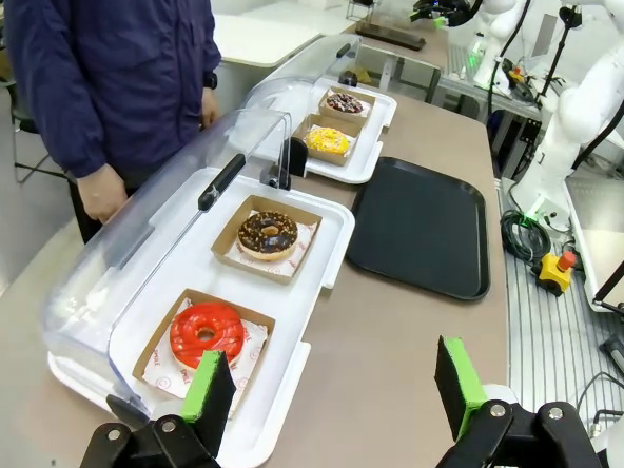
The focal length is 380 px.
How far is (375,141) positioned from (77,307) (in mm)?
715

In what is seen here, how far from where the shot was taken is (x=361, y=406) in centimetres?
43.4

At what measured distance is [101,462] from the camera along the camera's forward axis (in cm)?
7.5

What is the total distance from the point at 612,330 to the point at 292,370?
83.5 cm

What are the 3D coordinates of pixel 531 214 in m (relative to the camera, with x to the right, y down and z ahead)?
(0.653, -0.065, 1.005)

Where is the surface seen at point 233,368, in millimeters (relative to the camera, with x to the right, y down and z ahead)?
(-98, 165, 444)

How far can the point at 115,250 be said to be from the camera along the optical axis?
13.29 inches

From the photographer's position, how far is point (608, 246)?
825 mm

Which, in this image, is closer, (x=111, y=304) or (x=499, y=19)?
(x=111, y=304)

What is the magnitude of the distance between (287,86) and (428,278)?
469 mm

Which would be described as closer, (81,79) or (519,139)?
(81,79)

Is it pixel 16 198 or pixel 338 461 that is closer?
pixel 338 461

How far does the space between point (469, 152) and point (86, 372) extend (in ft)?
3.204

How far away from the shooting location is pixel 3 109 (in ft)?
8.088

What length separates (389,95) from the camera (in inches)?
45.02

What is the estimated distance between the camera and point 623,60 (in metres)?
0.622

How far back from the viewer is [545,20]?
6.519ft

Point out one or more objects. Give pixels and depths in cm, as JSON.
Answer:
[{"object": "red donut", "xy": [207, 334], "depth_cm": 46.3}]
